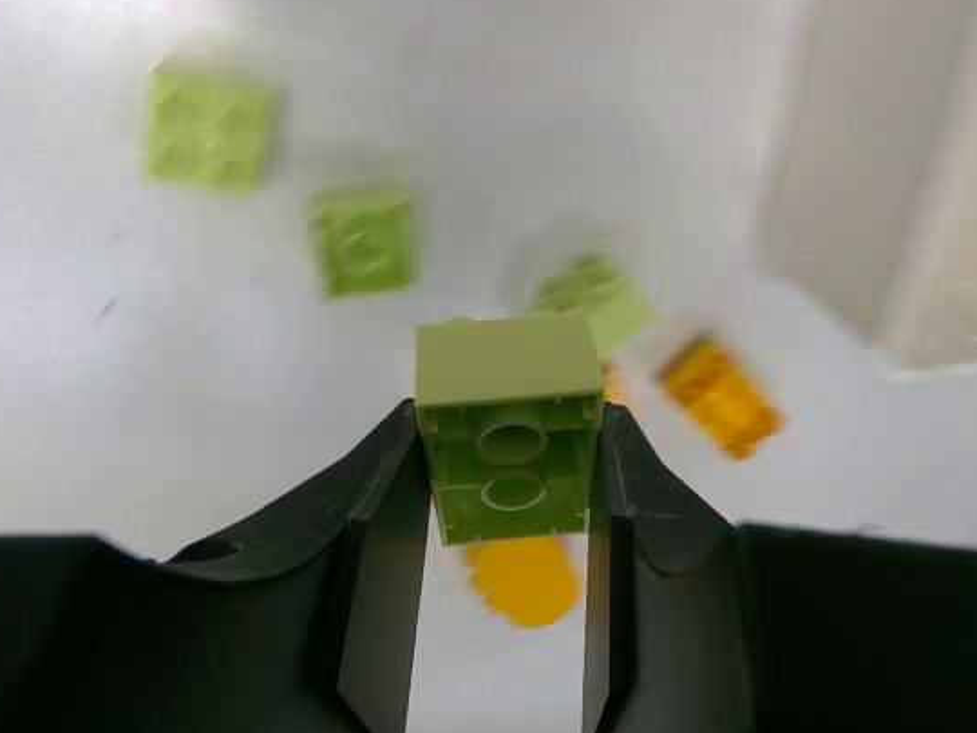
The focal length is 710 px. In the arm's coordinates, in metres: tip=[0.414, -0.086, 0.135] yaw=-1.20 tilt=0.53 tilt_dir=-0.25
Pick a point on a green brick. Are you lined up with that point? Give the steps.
Green brick: pixel (362, 227)
Going straight down, the gripper lands at: (495, 421)
Offset right in the image: about -0.014 m
Offset up in the image: about 0.013 m
Image right, in the arm's axes = (cos(yaw), sin(yaw)) = (cos(-1.20), sin(-1.20)) = (0.362, -0.932)
Image up, in the arm's axes = (-sin(yaw), cos(yaw)) = (0.932, 0.362)
Move = offset right * image right + offset up * image up = -0.014 * (0.362, -0.932) + 0.013 * (0.932, 0.362) = (0.007, 0.018) m
New position = tip + move = (0.414, -0.086) + (0.007, 0.018) = (0.421, -0.068) m
Distance to move = sqrt(0.007^2 + 0.018^2) = 0.019 m
Lined up (within 0.02 m)? 0.019 < 0.02, so yes
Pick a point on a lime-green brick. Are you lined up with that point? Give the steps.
Lime-green brick: pixel (511, 390)
Going straight down, the gripper lands at: (495, 421)
Offset right in the image: about -0.004 m
Offset up in the image: about 0.021 m
Image right, in the arm's axes = (cos(yaw), sin(yaw)) = (cos(-1.20), sin(-1.20)) = (0.362, -0.932)
Image up, in the arm's axes = (-sin(yaw), cos(yaw)) = (0.932, 0.362)
Move = offset right * image right + offset up * image up = -0.004 * (0.362, -0.932) + 0.021 * (0.932, 0.362) = (0.018, 0.011) m
New position = tip + move = (0.414, -0.086) + (0.018, 0.011) = (0.432, -0.075) m
Distance to move = sqrt(0.018^2 + 0.011^2) = 0.021 m
Lined up (within 0.02 m)? 0.021 >= 0.02, so no
